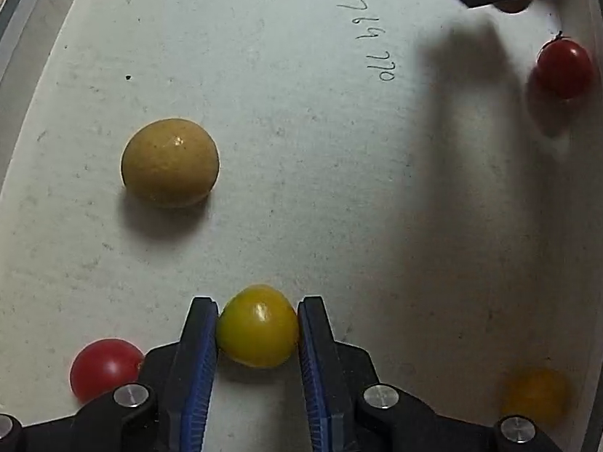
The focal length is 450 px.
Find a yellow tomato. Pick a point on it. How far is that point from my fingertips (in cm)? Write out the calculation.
Where the fingertips would meet: pixel (257, 311), depth ≈ 13.1 cm
Yellow tomato: pixel (256, 328), depth ≈ 10.8 cm
Ahead = object depth − fingertip depth = 10.8 − 13.1 = -2.3 cm
Right of the fingertips ≈ 0.0 cm
Down from the fingertips ≈ -0.2 cm
Total distance = √(ahead² + right² + down²) = √((-2.3)² + 0.0² + (-0.2)²) = 2.3 cm
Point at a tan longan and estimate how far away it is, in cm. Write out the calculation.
Pixel: (169, 162)
Edges: (121, 163), (220, 163)
Apparent size = 220 − 121 = 99 px
Real size ≈ 2.7 cm
Depth = focal length × real size / apparent size = 450 × 2.7 / 99 = 12.3 cm
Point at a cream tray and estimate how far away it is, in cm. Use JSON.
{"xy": [292, 48], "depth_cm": 14.7}
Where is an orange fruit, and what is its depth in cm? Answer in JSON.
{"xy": [536, 394], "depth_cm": 11.3}
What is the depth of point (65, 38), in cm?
14.8
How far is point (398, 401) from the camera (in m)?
0.071
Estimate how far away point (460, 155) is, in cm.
14.1
